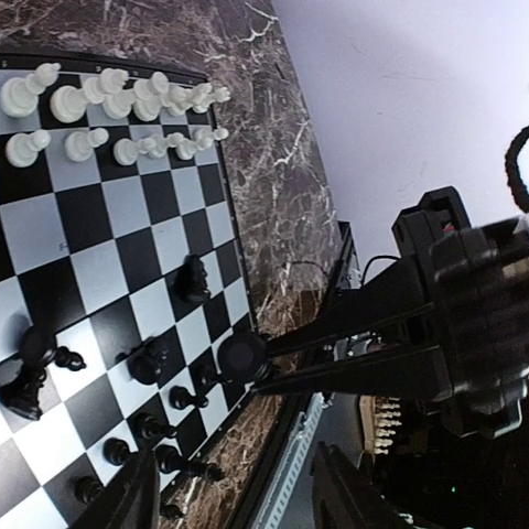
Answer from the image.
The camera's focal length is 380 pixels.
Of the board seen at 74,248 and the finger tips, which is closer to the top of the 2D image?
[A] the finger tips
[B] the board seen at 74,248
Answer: B
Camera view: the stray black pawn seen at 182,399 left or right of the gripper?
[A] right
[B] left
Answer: B
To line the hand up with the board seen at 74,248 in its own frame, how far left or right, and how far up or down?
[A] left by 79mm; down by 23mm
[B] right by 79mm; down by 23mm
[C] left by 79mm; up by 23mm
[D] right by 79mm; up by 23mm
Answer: C
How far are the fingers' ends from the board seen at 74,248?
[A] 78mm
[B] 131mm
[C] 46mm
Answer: B
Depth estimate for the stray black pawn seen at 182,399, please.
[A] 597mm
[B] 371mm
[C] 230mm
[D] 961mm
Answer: C
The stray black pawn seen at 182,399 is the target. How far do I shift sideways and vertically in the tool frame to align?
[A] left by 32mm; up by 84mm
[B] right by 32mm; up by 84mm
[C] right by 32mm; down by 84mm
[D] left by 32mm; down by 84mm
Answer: D
